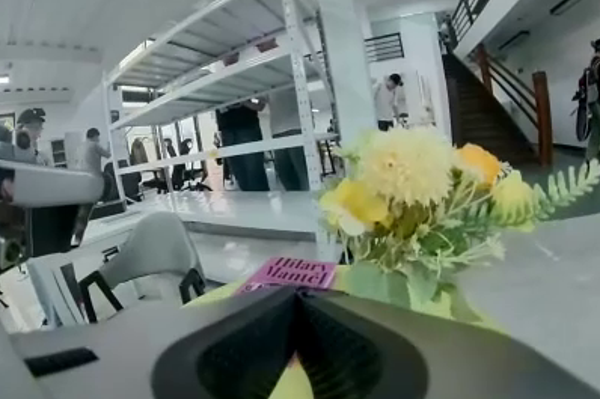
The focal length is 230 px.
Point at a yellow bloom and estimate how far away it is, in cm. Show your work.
Position in the image: (352, 208)
Edges: (335, 188), (373, 227)
Apparent size = √((373 - 335)² + (227 - 188)²) = 54 px
True size ≈ 3.9 cm
Distance from the camera = focal length · true size / apparent size = 230 · 3.9 / 54 = 16.6 cm
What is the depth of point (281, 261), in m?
0.518
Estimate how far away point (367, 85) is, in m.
1.296
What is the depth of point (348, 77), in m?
1.323
